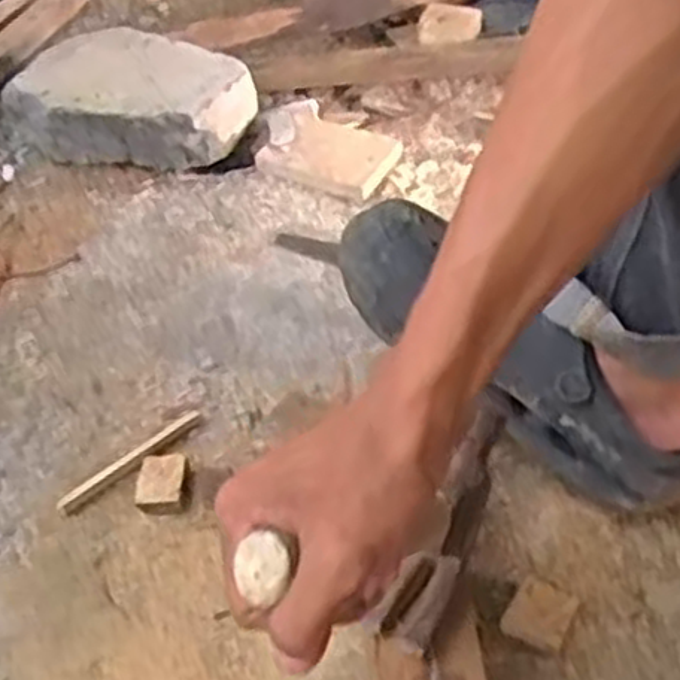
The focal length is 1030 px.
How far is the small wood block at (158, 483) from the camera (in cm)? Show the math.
Edges: (161, 454), (161, 513)
Physical span: about 4.0 cm
Apparent span = 513 - 454 = 59 px
Depth = focal length * physical span / apparent span = 1030 * 4.0 / 59 = 69.8 cm
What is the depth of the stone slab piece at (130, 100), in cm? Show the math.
Edges: (3, 87), (258, 113)
Physical span: about 23.8 cm
Apparent span = sqrt((258 - 3)^2 + (113 - 87)^2) = 256 px
Depth = focal length * physical span / apparent span = 1030 * 23.8 / 256 = 95.8 cm
